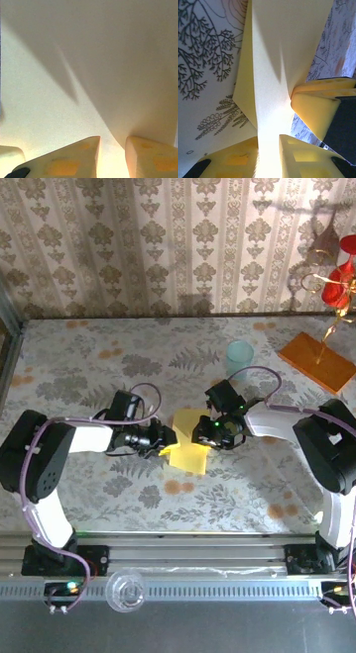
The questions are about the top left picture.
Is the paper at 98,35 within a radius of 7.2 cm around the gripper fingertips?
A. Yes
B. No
A
